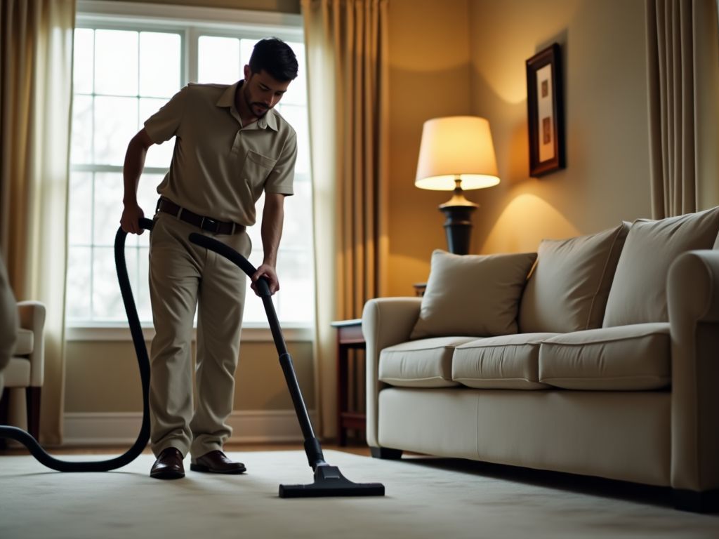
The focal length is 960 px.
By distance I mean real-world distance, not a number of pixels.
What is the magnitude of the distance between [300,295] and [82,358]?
1266 mm

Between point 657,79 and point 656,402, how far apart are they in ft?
5.86

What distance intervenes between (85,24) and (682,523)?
4384 mm

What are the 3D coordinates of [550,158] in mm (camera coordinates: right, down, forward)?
(946, -550, 4750)

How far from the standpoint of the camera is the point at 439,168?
193 inches

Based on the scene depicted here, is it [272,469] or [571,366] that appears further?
[272,469]

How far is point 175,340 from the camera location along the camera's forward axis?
3.12m

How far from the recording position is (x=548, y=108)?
15.7ft

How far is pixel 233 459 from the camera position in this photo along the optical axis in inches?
153

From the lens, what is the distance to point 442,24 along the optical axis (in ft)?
19.2

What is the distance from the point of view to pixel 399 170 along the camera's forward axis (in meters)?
5.72

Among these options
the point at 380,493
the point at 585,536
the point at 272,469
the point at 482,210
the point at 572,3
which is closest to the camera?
the point at 585,536

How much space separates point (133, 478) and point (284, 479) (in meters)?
0.48

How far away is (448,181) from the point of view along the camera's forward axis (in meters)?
5.13

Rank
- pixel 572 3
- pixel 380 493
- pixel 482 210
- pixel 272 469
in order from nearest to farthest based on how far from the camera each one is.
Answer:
pixel 380 493 → pixel 272 469 → pixel 572 3 → pixel 482 210

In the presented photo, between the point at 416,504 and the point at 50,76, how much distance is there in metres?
3.61

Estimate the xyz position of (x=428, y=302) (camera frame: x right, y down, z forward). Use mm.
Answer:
(288, 139, 3999)

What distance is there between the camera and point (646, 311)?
2927 millimetres

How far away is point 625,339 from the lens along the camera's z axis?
97.6 inches

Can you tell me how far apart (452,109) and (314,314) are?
1545 millimetres

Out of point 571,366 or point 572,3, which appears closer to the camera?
point 571,366

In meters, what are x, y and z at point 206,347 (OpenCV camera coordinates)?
(-0.53, 0.27, 3.29)

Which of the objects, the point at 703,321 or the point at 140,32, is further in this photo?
the point at 140,32
